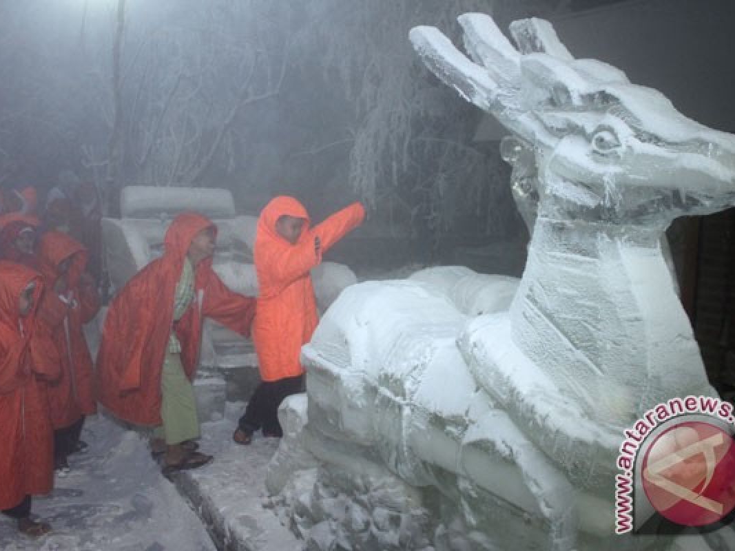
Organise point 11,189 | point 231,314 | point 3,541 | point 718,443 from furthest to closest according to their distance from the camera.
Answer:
point 11,189, point 231,314, point 3,541, point 718,443

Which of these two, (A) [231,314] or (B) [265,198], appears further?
(B) [265,198]

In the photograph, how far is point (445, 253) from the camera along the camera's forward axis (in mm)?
10379

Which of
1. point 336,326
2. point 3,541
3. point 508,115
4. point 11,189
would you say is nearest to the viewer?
point 508,115

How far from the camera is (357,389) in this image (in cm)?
261

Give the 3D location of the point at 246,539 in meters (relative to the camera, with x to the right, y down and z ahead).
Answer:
(-0.57, 1.24, 3.06)

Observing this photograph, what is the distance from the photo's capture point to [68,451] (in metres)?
4.61

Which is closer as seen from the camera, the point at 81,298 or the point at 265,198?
the point at 81,298

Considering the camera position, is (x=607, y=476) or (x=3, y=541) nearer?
(x=607, y=476)

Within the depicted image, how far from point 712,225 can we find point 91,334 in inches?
216

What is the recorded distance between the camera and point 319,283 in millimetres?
5727

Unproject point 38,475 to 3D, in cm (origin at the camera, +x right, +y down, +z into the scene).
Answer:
(-184, 112, 363)

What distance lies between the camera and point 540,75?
6.43 ft

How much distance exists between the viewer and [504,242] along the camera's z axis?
11.2m

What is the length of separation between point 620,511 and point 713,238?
14.6 ft

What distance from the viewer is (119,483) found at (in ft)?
14.0

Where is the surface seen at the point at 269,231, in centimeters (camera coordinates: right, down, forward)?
(-61, -28, 405)

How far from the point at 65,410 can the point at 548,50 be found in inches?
150

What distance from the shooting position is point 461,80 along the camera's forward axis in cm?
221

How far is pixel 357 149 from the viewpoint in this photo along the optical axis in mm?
8757

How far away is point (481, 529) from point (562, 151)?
121 cm

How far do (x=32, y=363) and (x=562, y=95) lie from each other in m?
3.19

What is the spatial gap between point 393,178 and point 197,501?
20.3 ft
